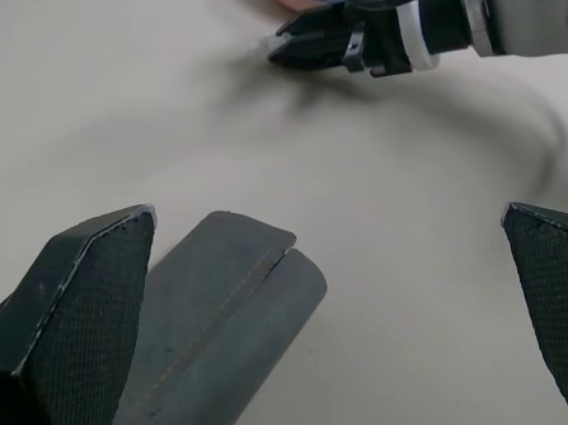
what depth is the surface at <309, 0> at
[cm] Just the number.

39.6

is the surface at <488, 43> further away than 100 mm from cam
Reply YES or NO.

YES

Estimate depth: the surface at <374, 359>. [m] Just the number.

0.205

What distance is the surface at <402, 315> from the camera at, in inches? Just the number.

8.7

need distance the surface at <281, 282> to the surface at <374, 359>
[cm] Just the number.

5.1

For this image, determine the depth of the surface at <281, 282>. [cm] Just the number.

19.3

